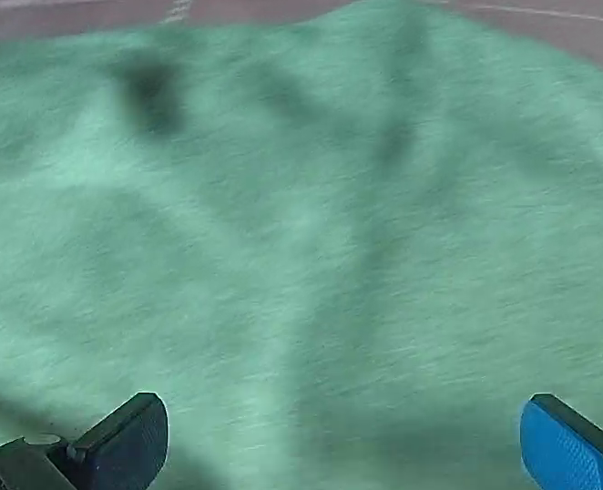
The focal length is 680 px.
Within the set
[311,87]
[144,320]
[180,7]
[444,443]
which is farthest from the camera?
[180,7]

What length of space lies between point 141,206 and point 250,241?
43 millimetres

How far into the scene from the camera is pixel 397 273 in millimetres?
223

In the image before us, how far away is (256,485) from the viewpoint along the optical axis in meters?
0.19

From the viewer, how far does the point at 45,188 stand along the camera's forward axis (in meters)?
0.25

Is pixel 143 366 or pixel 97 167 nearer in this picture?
pixel 143 366

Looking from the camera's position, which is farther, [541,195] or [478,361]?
[541,195]

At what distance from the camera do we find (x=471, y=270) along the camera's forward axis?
0.724 ft

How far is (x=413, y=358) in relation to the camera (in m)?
0.20

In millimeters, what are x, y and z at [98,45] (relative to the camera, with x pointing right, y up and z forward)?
(-96, 93, 299)

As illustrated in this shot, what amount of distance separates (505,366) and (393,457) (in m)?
0.04

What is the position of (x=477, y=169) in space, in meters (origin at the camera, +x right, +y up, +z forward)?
(0.066, 0.028, 0.246)

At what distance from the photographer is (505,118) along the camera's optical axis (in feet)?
0.86

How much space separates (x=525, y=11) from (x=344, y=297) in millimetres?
197

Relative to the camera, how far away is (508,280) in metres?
0.22

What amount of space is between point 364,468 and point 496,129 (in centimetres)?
14.5

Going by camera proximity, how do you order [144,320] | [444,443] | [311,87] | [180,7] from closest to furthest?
[444,443] → [144,320] → [311,87] → [180,7]

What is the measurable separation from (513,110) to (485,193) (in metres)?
0.05

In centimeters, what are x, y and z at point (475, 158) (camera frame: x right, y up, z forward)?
(6.6, 3.3, 25.0)

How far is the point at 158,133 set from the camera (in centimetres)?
25.7

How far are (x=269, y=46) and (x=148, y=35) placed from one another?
6.2 cm

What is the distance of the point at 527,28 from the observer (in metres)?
0.31

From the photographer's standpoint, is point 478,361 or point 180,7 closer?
point 478,361
